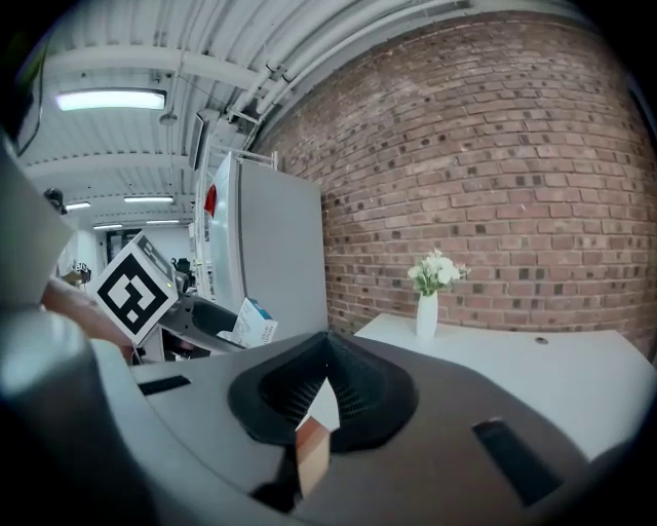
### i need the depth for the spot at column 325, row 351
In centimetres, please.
9.8 centimetres, roughly.

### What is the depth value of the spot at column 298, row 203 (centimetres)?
It's about 77.5 centimetres away.

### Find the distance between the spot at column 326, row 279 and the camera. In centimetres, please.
Estimated at 102.8 centimetres.

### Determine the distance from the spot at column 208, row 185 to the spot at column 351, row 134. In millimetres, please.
Somewhere around 1012 millimetres.

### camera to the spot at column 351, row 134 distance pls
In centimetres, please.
Looks like 77.9 centimetres.

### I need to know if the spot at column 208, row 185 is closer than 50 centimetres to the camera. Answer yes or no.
No.

